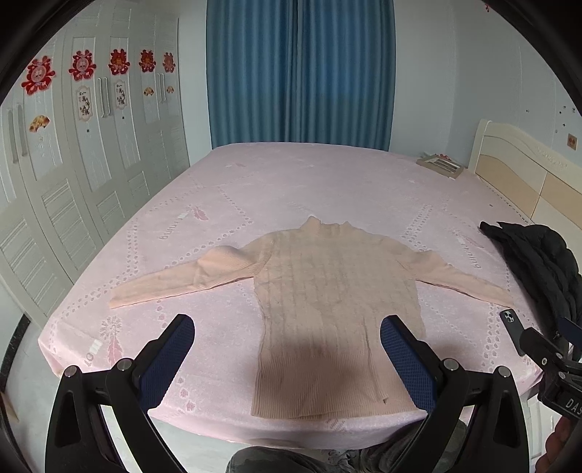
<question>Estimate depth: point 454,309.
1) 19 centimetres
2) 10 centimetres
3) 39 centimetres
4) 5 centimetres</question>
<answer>3</answer>
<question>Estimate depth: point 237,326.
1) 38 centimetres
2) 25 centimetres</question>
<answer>1</answer>
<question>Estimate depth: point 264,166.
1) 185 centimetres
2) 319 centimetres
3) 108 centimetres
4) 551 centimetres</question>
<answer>3</answer>
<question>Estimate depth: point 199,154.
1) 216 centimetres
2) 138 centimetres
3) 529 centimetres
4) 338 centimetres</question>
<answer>1</answer>
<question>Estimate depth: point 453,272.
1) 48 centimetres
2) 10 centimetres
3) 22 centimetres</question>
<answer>1</answer>
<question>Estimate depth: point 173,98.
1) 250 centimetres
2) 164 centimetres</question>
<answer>2</answer>
